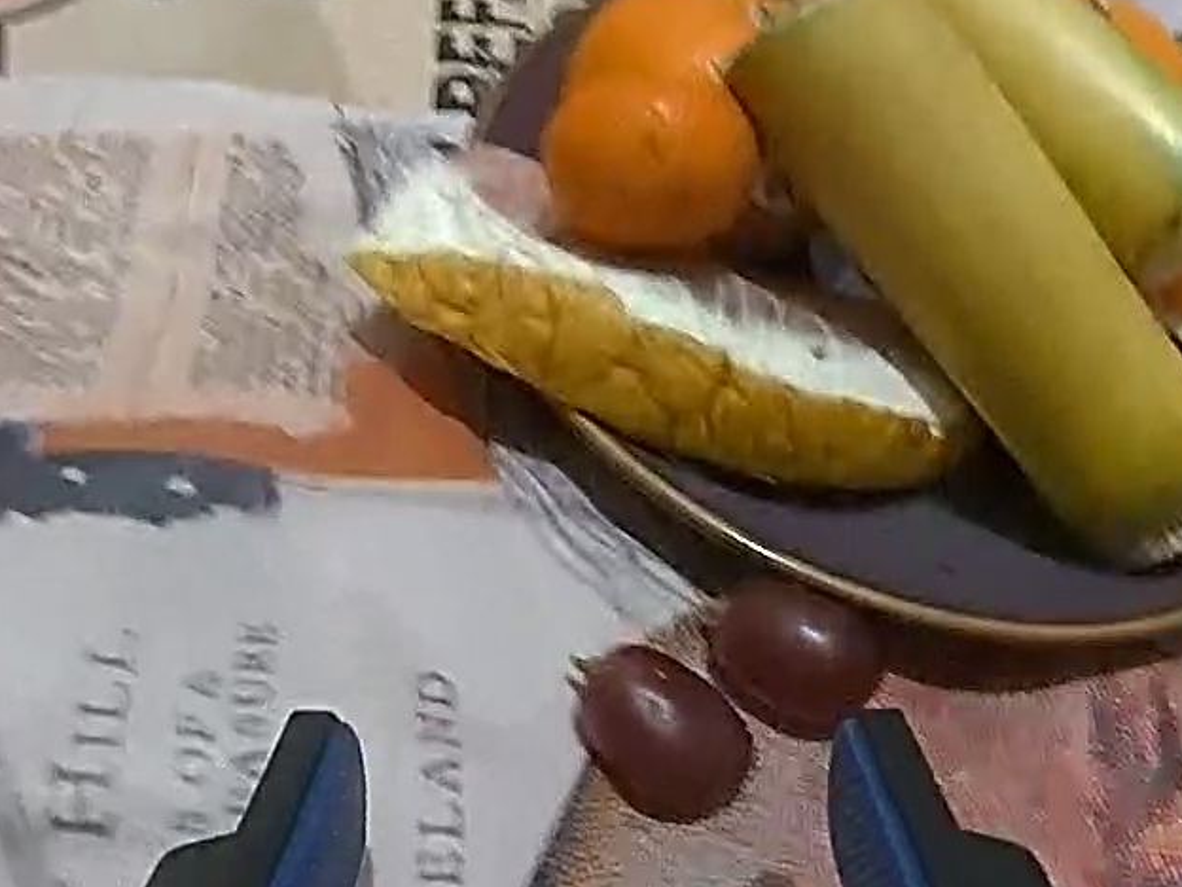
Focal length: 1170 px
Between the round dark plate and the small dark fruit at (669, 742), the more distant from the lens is the round dark plate.
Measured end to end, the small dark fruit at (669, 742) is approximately 27 millimetres.
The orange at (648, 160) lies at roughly 172 millimetres from the camera.
